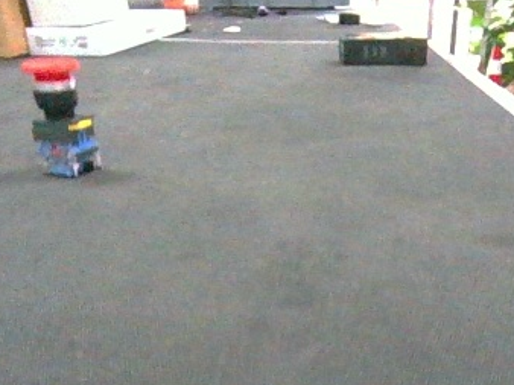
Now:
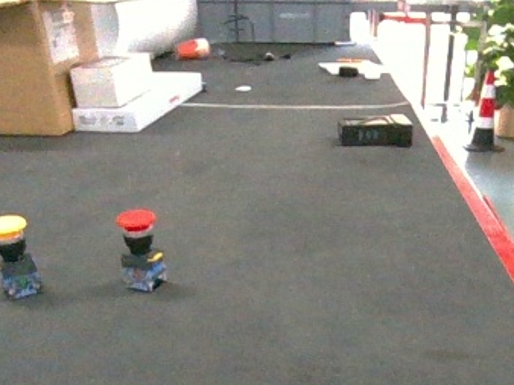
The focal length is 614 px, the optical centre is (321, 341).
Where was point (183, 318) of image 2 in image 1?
[114, 203]
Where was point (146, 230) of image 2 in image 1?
[67, 82]
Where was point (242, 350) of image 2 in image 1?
[195, 236]
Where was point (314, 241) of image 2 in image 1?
[308, 135]
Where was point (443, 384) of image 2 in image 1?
[511, 275]
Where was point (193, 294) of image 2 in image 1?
[136, 180]
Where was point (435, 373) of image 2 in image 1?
[496, 263]
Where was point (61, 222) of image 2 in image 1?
out of view
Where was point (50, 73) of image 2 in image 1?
out of view
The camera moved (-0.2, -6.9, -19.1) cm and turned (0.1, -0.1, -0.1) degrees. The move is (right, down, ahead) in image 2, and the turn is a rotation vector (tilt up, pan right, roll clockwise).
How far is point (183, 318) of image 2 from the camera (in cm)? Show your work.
Same point in image 1: (114, 203)
Lens distortion: small
Corrected for the turn = (114, 203) rotated by (-0.1, 0.1, 0.1) degrees = (116, 204)
Disparity in y = 204 - 318 = -114 px
Pixels from centre = 204 - 341 = -137 px
Depth = (focal length * move down - pixels from centre * move ahead) / disparity = (614 * (-6.9) - (-137) * (-19.1)) / (-114) = (-4236.6 - 2616.7) / (-114) = -6853.3 / (-114) = 60.1 cm
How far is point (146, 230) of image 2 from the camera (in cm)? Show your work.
Same point in image 1: (67, 82)
Lens distortion: small
Corrected for the turn = (67, 82) rotated by (-0.1, 0.1, 0.1) degrees = (69, 83)
Disparity in y = 83 - 230 = -147 px
Pixels from centre = 83 - 341 = -258 px
Depth = (focal length * move down - pixels from centre * move ahead) / disparity = (614 * (-6.9) - (-258) * (-19.1)) / (-147) = (-4236.6 - 4927.8) / (-147) = -9164.4 / (-147) = 62.3 cm
